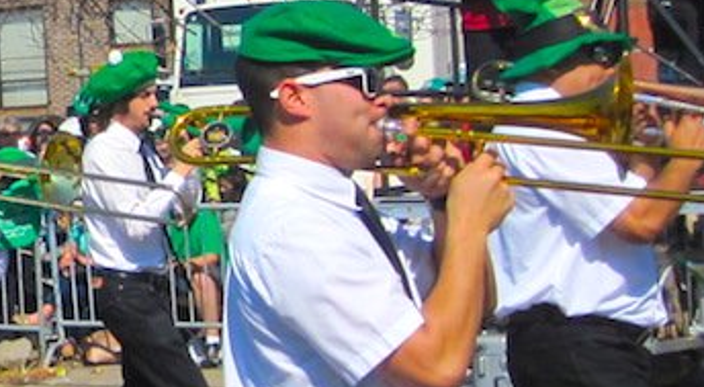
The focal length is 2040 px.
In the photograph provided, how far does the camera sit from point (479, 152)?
4.29 metres

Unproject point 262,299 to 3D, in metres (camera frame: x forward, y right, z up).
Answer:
(3.80, -0.17, -0.20)

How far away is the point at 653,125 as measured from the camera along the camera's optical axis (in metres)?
5.66

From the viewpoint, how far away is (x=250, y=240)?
385 cm

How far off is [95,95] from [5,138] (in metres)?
9.20

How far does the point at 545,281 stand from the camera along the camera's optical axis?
5.51 meters

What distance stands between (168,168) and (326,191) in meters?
4.50

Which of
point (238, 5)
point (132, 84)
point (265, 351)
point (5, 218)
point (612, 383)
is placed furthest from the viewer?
point (238, 5)

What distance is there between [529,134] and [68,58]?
22104 mm

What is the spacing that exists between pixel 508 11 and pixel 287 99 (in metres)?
2.08

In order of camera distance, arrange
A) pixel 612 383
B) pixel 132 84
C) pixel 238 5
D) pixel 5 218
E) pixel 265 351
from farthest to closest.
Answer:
pixel 238 5, pixel 5 218, pixel 132 84, pixel 612 383, pixel 265 351

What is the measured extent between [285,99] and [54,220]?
33.3 feet

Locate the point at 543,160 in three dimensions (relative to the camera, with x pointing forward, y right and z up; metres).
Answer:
(5.47, 0.51, 0.09)

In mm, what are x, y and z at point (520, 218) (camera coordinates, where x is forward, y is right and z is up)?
(5582, 456, -67)

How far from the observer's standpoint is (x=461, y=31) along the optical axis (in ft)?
43.0

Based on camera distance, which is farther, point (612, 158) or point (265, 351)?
point (612, 158)

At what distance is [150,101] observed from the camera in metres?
8.18

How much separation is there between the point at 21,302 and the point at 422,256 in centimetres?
1016

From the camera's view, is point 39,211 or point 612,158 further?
point 39,211

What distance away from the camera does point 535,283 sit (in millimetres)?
5525

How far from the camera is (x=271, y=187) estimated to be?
12.7 feet

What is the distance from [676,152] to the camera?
14.7ft

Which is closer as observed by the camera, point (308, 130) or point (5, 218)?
point (308, 130)
